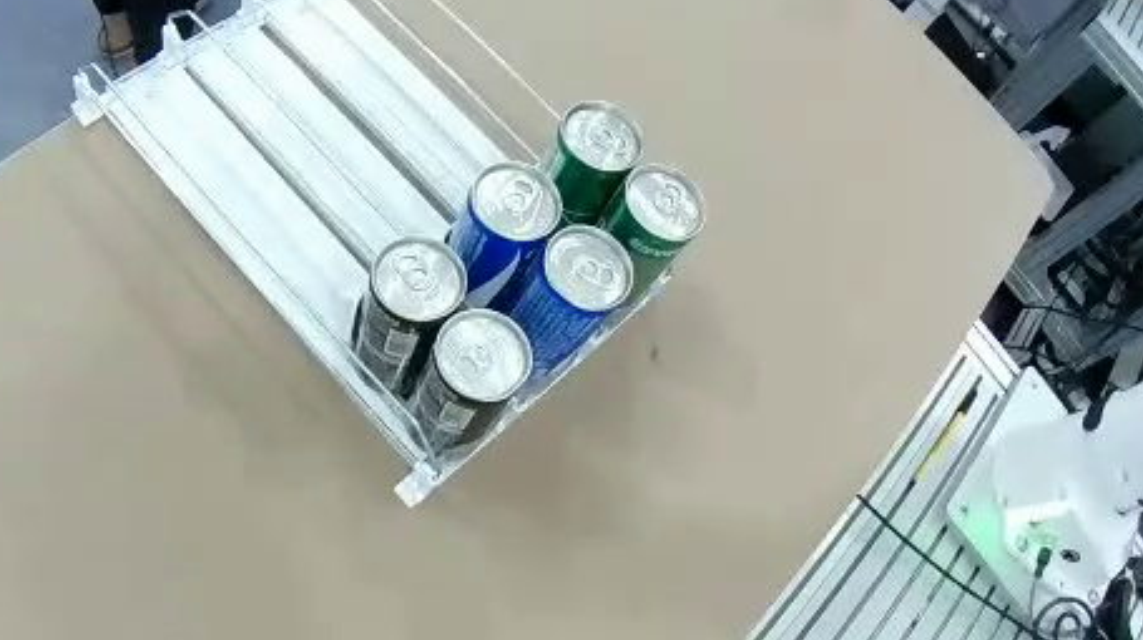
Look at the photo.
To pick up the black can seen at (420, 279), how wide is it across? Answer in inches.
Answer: approximately 1.7 inches
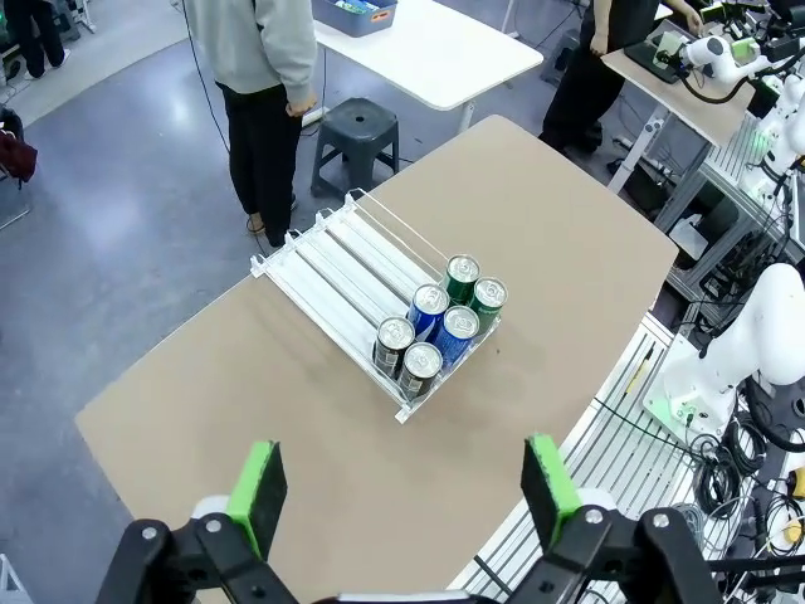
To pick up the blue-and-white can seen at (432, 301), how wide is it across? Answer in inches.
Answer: approximately 1.8 inches
